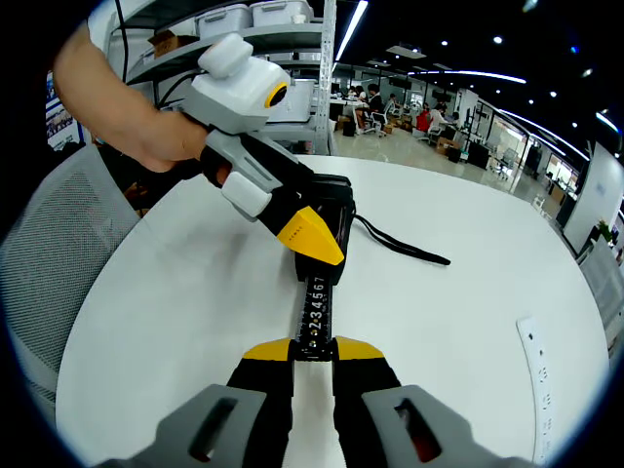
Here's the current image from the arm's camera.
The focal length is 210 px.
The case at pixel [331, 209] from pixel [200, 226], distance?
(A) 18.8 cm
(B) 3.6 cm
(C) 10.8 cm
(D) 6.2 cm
(A) 18.8 cm
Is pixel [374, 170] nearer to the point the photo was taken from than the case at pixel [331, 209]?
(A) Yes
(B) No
(B) No
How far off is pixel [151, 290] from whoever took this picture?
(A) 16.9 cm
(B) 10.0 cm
(A) 16.9 cm
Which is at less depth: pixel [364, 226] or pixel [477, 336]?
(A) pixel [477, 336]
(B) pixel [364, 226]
(A) pixel [477, 336]
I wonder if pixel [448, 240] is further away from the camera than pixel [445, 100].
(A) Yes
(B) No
(B) No
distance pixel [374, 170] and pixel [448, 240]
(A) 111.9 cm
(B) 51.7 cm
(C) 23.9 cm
(C) 23.9 cm
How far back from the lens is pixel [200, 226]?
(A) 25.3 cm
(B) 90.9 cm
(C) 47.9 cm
(A) 25.3 cm
